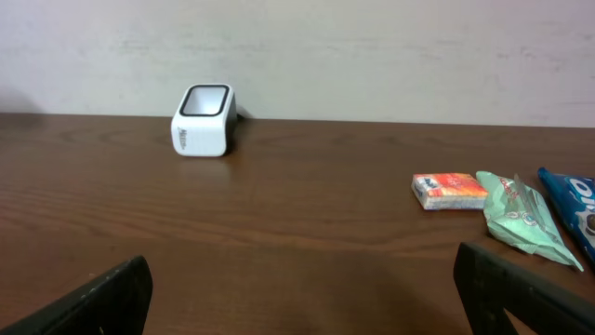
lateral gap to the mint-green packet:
right 237mm
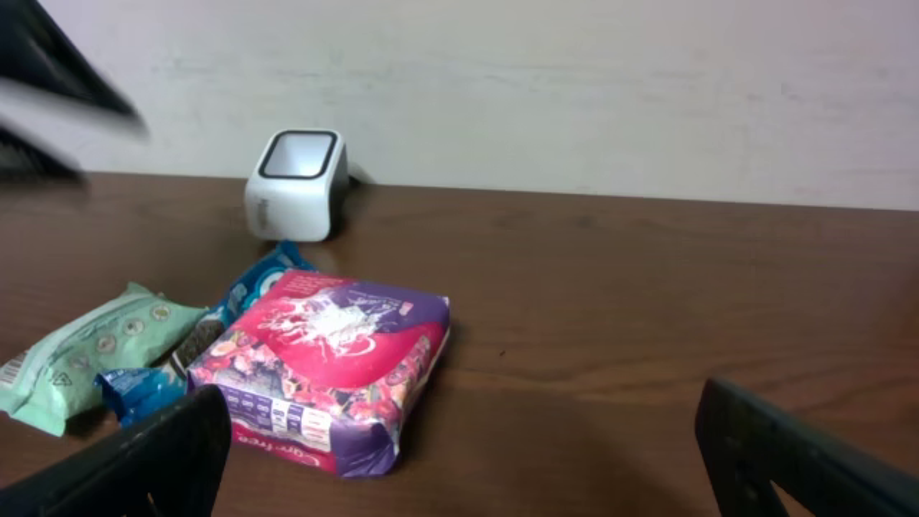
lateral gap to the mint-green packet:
left 225mm
